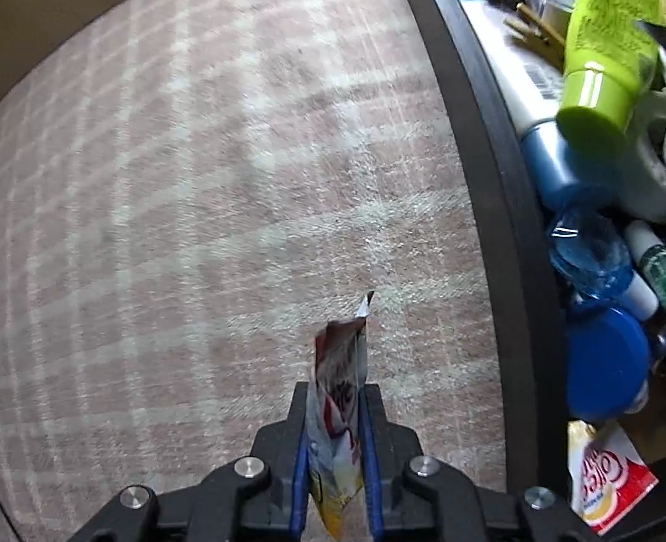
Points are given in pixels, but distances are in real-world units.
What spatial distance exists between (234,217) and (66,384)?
0.494ft

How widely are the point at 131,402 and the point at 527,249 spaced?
0.649 ft

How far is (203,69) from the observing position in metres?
0.202

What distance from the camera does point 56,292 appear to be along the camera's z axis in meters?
0.198

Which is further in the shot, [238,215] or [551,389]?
[238,215]

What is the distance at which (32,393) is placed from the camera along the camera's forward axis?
192 millimetres

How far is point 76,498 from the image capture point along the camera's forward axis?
0.565 feet

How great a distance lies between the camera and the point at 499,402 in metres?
0.143

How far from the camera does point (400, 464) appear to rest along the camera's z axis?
2.97 inches

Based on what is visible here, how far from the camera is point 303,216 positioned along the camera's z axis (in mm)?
172

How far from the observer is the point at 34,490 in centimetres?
18.1

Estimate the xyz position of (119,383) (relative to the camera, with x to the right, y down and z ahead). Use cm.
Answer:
(-11.7, 5.9, 17.7)

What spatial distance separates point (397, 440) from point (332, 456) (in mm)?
17

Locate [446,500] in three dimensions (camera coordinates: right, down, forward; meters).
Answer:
(0.022, 0.043, 0.060)

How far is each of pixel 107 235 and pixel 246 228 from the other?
9.3 centimetres

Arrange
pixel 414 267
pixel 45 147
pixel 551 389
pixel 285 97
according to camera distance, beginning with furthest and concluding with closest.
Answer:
pixel 45 147, pixel 285 97, pixel 414 267, pixel 551 389

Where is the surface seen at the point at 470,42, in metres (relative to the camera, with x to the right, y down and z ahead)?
(0.055, -0.094, 0.128)

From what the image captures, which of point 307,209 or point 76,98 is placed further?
point 76,98

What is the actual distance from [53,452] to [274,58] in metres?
0.284

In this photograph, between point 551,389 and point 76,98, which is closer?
point 551,389

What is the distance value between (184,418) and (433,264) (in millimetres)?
138

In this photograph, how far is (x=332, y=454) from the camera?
0.284 ft

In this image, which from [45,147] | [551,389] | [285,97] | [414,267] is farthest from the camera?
[45,147]
